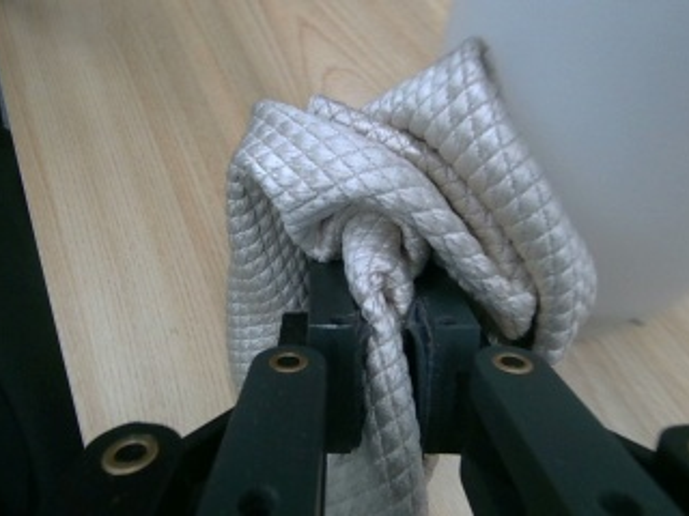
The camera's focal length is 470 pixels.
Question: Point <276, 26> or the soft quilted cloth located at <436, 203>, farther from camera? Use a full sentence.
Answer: Between the soft quilted cloth located at <436, 203> and point <276, 26>, the one that lies farther from the camera is point <276, 26>.

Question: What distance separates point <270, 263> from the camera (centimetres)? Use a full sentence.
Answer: From where the picture was taken, point <270, 263> is about 10.3 centimetres away.

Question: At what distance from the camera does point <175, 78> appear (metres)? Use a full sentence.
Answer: The z-distance from the camera to point <175, 78> is 0.193 metres.

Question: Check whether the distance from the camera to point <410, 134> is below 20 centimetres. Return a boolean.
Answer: true

